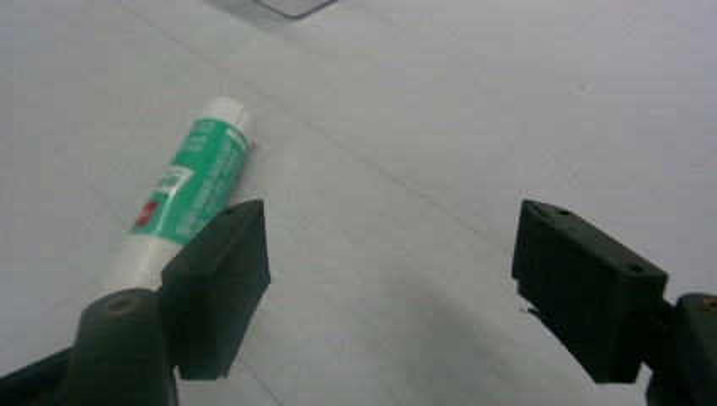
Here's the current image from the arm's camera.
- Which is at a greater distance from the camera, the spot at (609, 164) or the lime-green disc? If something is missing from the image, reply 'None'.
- None
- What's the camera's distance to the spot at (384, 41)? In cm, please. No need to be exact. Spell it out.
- twenty-three centimetres
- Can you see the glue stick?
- yes
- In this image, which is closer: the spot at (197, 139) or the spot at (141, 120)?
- the spot at (197, 139)
